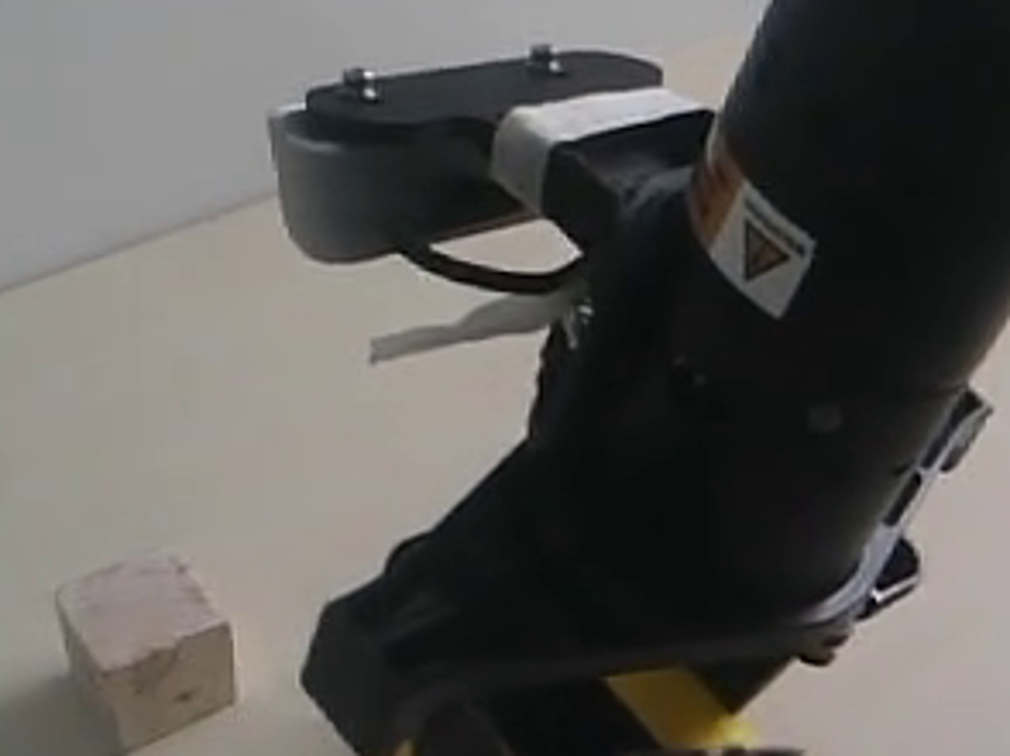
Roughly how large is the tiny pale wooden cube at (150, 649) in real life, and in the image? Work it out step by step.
True span ≈ 5.4 cm
Edges: (114, 564), (183, 725)
Span in the image = √((183 - 114)² + (725 - 564)²) = 175 px
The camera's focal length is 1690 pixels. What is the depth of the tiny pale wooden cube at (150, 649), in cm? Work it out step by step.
Depth = focal length · true span / span in the image = 1690 · 5.4 / 175 = 52.1 cm
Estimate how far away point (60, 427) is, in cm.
62.5
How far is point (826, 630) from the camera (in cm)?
31.6
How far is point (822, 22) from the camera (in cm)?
25.6
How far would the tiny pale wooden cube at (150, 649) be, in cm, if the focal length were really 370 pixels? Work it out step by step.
Depth = focal length · true span / span in the image = 370 · 5.4 / 175 = 11.4 cm
